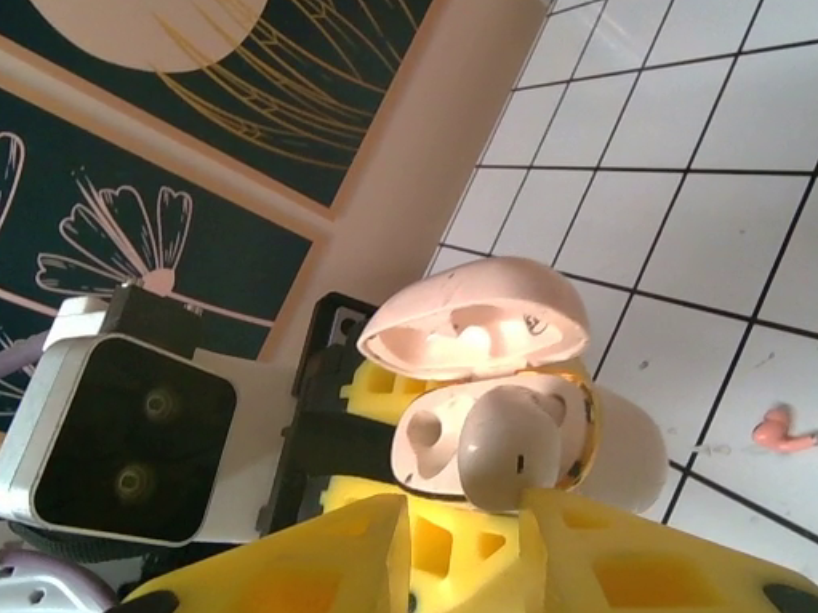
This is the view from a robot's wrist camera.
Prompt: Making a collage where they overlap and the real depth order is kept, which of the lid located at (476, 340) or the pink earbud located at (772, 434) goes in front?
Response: the lid

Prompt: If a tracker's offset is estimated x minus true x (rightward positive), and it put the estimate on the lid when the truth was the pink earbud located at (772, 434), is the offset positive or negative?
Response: negative

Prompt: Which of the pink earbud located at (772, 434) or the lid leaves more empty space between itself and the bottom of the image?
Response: the lid

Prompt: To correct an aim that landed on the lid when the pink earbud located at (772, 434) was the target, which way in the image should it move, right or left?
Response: right

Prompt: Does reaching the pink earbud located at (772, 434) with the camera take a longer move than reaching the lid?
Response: yes

